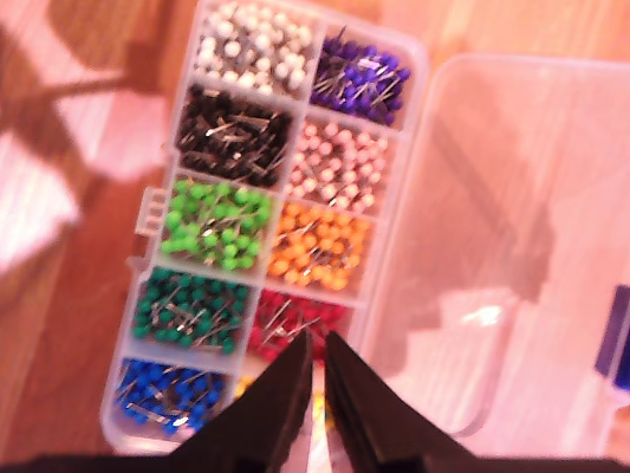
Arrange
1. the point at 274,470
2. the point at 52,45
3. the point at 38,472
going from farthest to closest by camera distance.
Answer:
1. the point at 52,45
2. the point at 274,470
3. the point at 38,472

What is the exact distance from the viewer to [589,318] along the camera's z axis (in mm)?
189

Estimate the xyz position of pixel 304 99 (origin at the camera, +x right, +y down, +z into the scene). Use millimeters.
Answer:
(-3, -38, 151)

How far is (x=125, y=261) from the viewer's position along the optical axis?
0.154 m

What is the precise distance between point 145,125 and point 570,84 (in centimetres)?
13.6

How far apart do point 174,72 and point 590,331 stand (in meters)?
0.163

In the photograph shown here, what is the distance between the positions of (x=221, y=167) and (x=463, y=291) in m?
0.089

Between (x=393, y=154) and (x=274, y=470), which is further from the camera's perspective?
(x=393, y=154)

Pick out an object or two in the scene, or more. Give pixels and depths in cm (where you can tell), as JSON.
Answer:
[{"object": "blue-purple clasp", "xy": [623, 339], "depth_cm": 12.7}, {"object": "clear plastic box", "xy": [144, 216]}]

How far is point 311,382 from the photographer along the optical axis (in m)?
0.114

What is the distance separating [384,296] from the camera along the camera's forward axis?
164mm

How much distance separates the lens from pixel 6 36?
0.142 metres

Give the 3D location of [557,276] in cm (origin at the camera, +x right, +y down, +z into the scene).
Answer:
(8.3, 1.4, 18.4)

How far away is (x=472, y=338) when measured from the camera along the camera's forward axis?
18.0 cm

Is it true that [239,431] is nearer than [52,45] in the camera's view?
Yes

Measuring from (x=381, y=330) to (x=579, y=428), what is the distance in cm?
8.5

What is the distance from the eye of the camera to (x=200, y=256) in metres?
0.151

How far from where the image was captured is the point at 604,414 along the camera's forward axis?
19.4 centimetres
